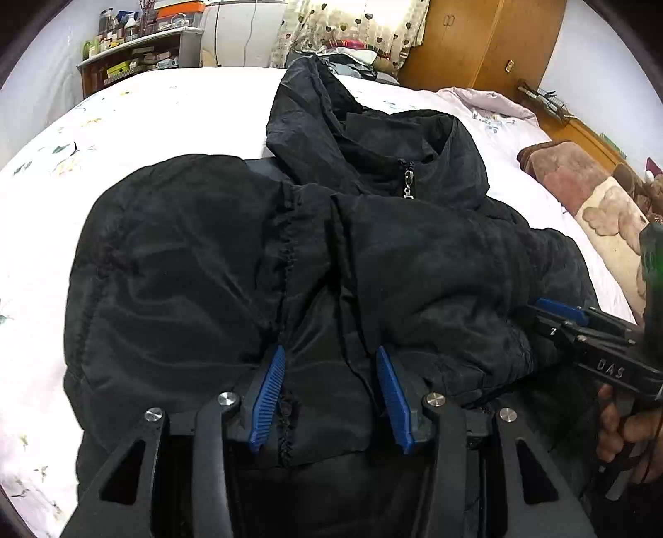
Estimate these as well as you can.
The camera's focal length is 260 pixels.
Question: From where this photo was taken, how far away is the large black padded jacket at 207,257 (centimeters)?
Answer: 10.1

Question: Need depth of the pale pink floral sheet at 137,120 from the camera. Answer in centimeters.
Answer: 24.5

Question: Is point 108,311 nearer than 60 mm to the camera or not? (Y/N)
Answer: N.

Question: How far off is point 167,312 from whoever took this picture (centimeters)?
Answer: 9.0

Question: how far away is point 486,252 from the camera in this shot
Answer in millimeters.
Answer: 117

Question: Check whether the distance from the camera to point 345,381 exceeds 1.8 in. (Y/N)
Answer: Y.

